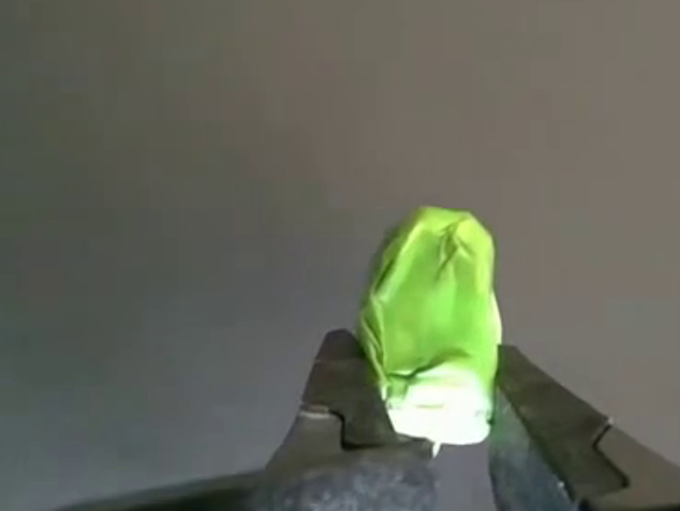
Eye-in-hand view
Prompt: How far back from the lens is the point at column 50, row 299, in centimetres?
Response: Looks like 19.6 centimetres.

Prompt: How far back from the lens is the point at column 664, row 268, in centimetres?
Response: Looks like 20.8 centimetres.

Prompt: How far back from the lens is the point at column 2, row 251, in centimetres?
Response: Looks like 19.4 centimetres.

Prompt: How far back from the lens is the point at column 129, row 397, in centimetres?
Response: Looks like 19.9 centimetres.

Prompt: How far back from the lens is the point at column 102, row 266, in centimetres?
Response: Looks like 19.6 centimetres.

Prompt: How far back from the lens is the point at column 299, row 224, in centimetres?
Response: Looks like 19.9 centimetres.

